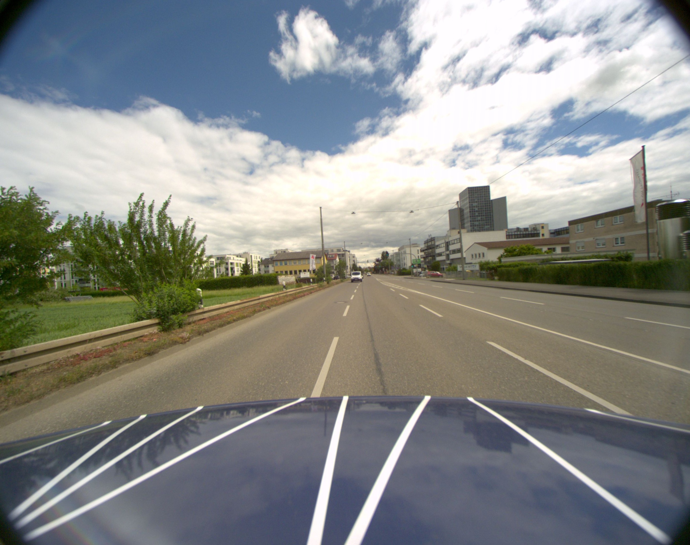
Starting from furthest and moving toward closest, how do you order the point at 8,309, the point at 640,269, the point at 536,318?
the point at 640,269 > the point at 536,318 > the point at 8,309

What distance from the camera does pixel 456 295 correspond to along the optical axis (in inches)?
607

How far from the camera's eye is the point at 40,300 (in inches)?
158

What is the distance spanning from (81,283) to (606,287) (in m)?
22.8

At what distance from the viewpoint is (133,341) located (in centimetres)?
491

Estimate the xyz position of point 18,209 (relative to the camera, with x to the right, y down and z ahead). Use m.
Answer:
(-4.50, -0.90, 3.33)

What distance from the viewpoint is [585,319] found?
7.54m

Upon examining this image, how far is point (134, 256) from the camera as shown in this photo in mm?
5964

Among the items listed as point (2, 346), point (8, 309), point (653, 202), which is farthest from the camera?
point (653, 202)

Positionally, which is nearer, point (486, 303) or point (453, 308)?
point (453, 308)

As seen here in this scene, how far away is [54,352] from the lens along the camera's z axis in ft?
11.9

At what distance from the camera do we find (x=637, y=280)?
41.6 feet

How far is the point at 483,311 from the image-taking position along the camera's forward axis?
947 cm

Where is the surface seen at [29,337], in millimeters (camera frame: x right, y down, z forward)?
(-4339, 858, 3322)

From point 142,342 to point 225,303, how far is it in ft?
61.5

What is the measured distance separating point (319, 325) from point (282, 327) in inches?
46.9

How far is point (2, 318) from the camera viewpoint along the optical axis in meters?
3.13

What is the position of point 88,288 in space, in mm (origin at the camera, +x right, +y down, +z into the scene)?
(-5428, 269, 5099)

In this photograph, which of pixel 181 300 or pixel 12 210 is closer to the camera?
pixel 12 210

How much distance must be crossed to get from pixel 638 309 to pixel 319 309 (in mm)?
12153

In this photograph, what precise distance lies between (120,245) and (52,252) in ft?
7.44

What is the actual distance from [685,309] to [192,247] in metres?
16.1
